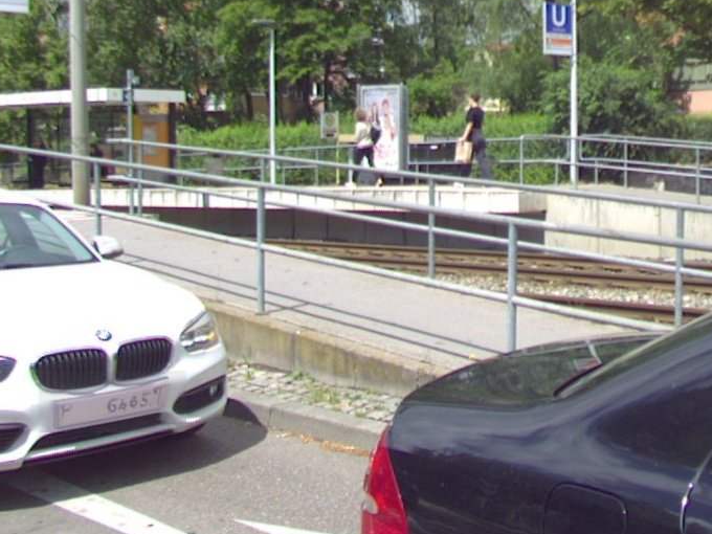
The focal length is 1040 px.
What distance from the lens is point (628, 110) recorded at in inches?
1155

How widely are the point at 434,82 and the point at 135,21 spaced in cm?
1676

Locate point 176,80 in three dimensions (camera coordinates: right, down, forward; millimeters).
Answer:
(-9110, -9410, 54938)

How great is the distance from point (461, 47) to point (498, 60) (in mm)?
5586

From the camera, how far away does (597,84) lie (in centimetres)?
2935

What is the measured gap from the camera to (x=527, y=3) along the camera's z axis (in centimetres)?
4612

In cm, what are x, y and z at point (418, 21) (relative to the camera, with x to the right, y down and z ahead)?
(441, -1683, 7288)

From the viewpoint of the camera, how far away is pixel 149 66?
58672mm

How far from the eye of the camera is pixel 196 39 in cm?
5196

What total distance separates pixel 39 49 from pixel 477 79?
82.2 feet

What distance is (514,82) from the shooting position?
152 feet

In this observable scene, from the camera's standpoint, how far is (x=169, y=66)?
54.6 m

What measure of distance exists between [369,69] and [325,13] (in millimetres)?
3427

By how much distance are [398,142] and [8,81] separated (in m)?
40.0

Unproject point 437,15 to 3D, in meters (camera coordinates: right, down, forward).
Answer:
(5.04, -15.23, 63.99)

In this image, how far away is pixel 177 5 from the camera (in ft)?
181

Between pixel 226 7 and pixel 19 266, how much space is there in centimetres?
5605

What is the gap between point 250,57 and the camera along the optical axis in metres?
50.5
